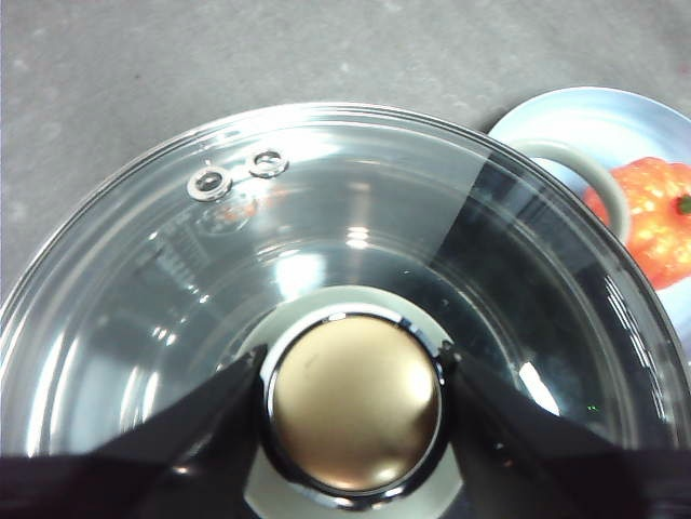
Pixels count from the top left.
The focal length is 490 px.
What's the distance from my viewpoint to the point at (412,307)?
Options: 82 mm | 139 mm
139 mm

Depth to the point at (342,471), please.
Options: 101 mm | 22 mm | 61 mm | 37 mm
101 mm

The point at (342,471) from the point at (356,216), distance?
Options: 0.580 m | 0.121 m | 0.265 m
0.121 m

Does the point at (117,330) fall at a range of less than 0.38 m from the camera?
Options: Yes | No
Yes

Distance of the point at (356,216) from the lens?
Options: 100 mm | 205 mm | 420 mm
205 mm

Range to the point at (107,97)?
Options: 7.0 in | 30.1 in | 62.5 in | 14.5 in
14.5 in

